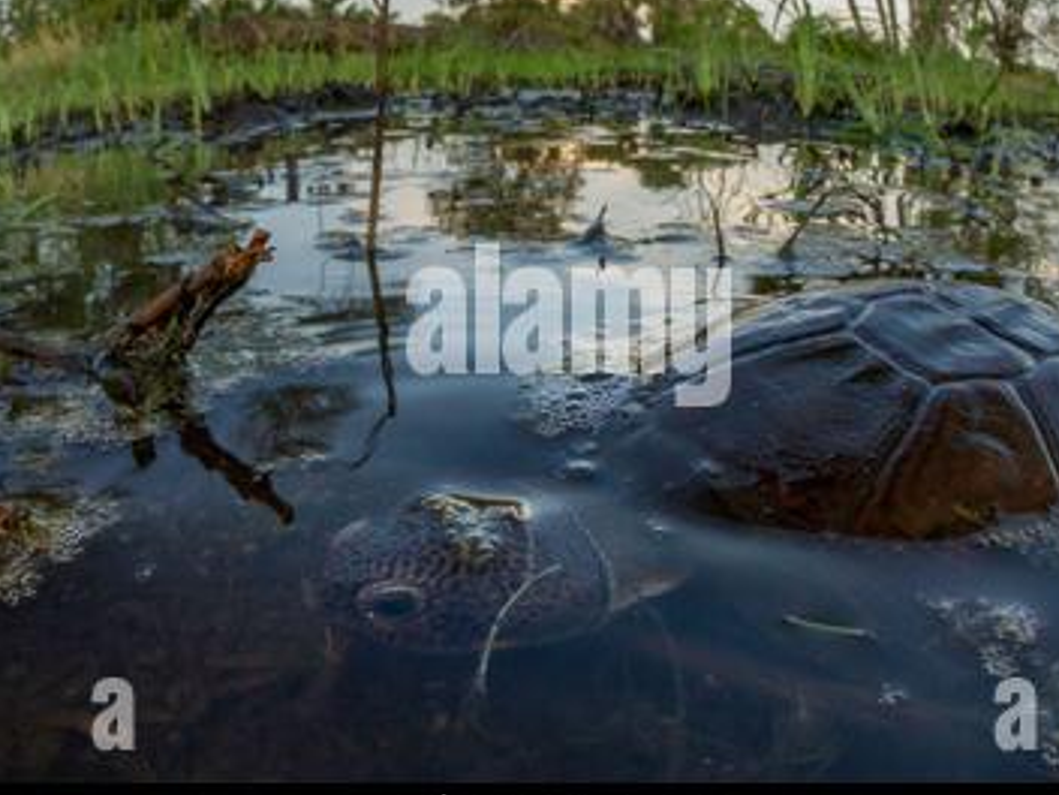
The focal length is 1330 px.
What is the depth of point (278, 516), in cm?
71.0
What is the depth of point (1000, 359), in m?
0.76
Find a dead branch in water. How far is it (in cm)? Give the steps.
Pixel: (191, 305)
Edges: (118, 359), (269, 239)
Size in the image = √((269 - 118)² + (359 - 239)²) = 193 px
Real size ≈ 12.4 cm
Distance = focal length · real size / size in the image = 1330 · 12.4 / 193 = 85.5 cm
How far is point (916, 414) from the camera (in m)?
0.73
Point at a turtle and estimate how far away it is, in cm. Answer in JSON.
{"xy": [777, 462], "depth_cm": 73.5}
